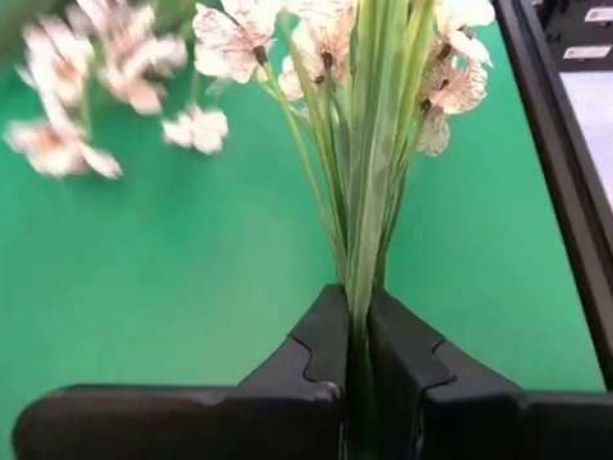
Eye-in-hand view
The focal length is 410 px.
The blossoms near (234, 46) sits 4.8 inches from the camera.
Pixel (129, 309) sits 7.6 inches from the camera.
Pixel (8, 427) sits 6.6 inches from the camera.
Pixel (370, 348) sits 3.2 inches from the camera.
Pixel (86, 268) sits 8.1 inches from the camera.
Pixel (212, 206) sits 8.8 inches from the camera.
